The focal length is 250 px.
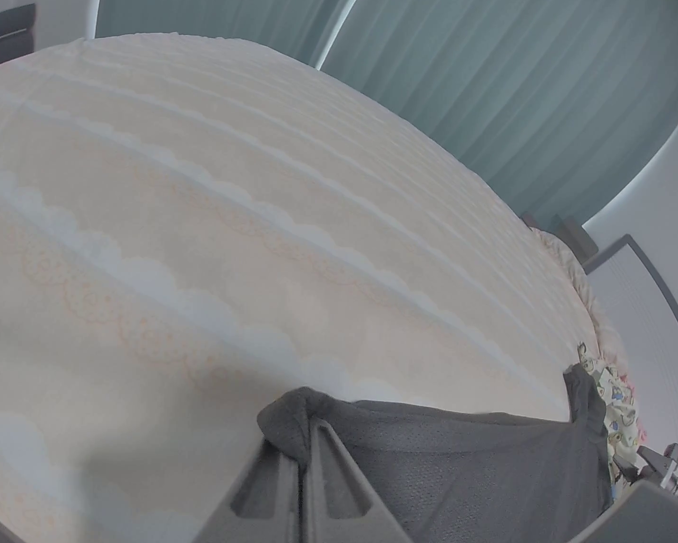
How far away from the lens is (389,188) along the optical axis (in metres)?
0.277

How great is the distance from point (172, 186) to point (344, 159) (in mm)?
192

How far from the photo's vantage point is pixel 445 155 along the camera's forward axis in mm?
797

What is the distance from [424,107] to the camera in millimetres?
1114

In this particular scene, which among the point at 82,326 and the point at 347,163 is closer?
the point at 82,326

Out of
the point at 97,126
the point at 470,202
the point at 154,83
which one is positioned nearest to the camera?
the point at 97,126

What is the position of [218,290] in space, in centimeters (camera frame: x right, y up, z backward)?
(-5.1, -0.8, -9.7)

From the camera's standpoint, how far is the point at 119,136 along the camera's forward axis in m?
0.119

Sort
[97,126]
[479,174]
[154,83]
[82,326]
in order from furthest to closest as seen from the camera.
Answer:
[479,174] > [154,83] > [97,126] > [82,326]

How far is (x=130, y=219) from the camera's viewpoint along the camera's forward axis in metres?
0.092

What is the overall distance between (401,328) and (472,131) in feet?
4.671

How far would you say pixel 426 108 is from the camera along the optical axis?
1.115m

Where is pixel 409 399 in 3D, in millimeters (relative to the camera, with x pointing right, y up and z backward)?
(38, -65, -117)

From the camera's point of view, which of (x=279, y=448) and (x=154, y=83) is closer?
(x=279, y=448)

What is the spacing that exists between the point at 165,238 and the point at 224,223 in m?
0.033

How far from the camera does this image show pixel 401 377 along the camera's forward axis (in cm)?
12.3

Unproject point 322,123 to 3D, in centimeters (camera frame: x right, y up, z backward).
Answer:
(-1.8, 20.5, -31.8)

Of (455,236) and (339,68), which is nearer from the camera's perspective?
(455,236)

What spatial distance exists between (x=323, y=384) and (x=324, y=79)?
879 millimetres

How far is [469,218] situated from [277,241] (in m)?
0.382

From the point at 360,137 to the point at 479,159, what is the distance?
121.9cm

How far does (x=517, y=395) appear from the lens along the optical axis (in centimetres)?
18.0

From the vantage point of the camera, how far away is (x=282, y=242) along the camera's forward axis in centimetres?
13.6
